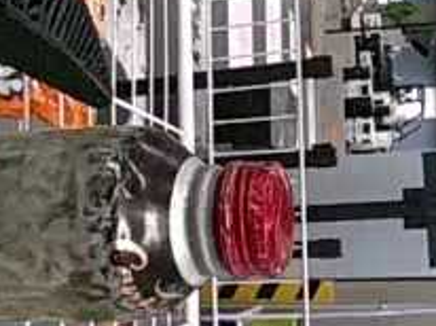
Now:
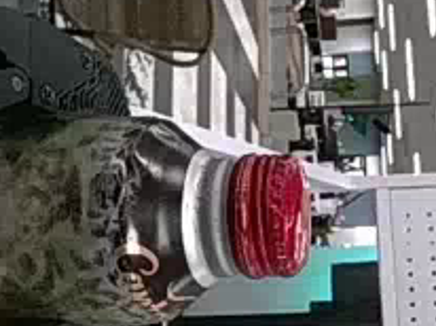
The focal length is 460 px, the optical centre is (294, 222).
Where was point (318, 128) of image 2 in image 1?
[373, 55]
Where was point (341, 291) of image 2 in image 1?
[433, 179]
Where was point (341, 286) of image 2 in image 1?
[433, 175]
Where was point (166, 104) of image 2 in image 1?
[221, 14]
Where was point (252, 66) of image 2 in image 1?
out of view
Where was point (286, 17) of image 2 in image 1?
out of view
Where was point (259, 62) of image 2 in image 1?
out of view
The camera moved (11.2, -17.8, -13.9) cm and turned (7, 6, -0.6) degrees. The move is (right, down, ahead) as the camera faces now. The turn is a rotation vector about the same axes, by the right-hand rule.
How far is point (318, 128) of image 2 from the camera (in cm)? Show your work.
Match in image 1: (373, 55)
Lens distortion: small
With the camera's turn undone = (373, 55) rotated by (-7, -6, 0.6) degrees = (324, 118)
Parallax in y = 118 - 128 = -10 px
Pixels from centre = 118 - 222 = -104 px
Depth = (focal length * move down - pixels from centre * move ahead) / parallax = (460 * (-17.8) - (-104) * (-13.9)) / (-10) = (-8188 - 1445.6) / (-10) = -9633.6 / (-10) = 963.4 cm
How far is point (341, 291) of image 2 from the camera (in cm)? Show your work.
Match in image 1: (433, 179)
Lens distortion: small
With the camera's turn undone = (433, 179) rotated by (-7, -6, 0.6) degrees = (382, 237)
Parallax in y = 237 - 291 = -54 px
Pixels from centre = 237 - 222 = 15 px
Depth = (focal length * move down - pixels from centre * move ahead) / parallax = (460 * (-17.8) - 15 * (-13.9)) / (-54) = (-8188 - (-208.5)) / (-54) = -7979.5 / (-54) = 147.8 cm
